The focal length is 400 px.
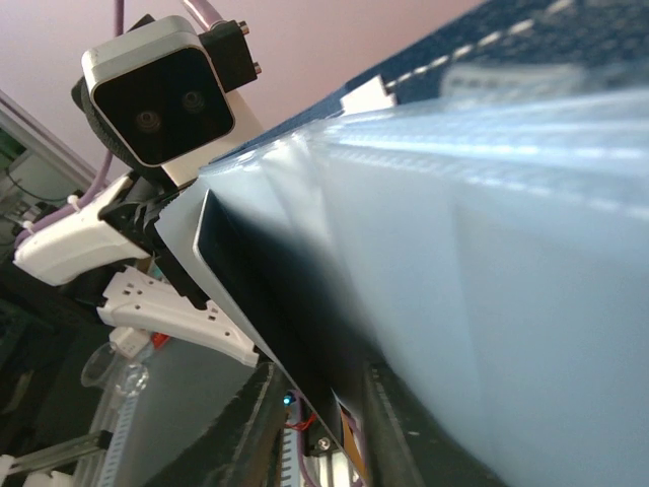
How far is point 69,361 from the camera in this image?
2.813 m

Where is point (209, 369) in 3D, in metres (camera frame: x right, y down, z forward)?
(-0.204, 0.235, 0.722)

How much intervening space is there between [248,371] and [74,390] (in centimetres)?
249.5

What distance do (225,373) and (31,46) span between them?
22.35 inches

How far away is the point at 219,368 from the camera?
2.327 ft

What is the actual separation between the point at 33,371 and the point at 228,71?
12.185ft

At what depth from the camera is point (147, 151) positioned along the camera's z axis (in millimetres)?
155

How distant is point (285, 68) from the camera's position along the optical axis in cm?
57.0

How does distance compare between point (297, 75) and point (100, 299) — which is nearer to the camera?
point (100, 299)

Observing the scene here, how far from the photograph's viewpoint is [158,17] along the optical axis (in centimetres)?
51.8

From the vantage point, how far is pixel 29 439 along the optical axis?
2455mm

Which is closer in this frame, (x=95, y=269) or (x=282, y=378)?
(x=282, y=378)

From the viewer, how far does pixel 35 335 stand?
3259 mm

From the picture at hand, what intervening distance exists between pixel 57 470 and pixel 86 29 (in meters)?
0.795

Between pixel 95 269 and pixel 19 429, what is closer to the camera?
pixel 95 269

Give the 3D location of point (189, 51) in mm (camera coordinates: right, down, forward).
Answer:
(-46, -65, 137)

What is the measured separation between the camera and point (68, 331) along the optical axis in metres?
3.133
